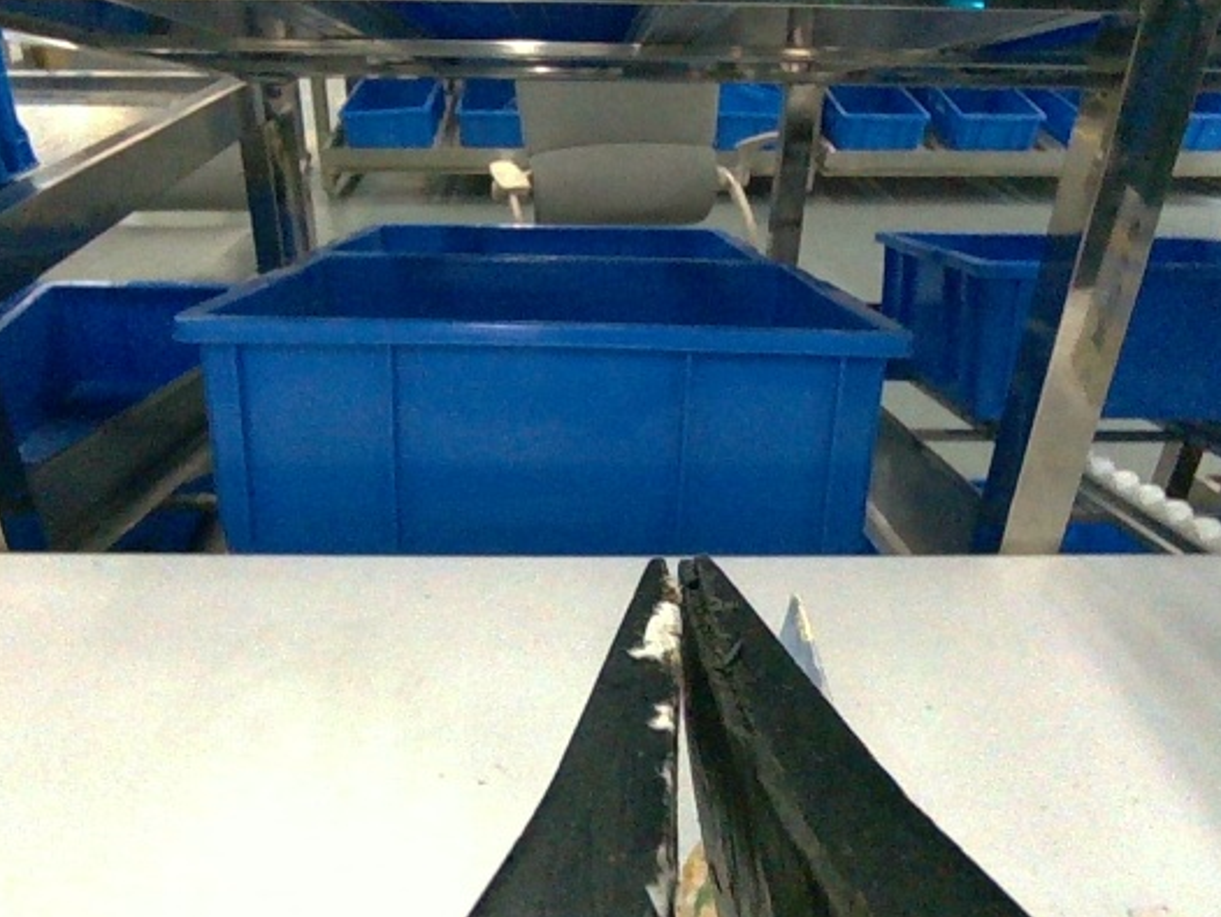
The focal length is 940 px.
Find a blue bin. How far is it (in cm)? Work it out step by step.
Pixel: (486, 407)
Edges: (209, 401), (875, 410)
Apparent size = √((875 - 209)² + (410 - 401)²) = 666 px
True size ≈ 43.0 cm
Depth = focal length × true size / apparent size = 940 × 43.0 / 666 = 60.7 cm
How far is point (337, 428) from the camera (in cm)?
60.2
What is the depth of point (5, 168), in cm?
75.7
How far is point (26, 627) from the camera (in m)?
0.495
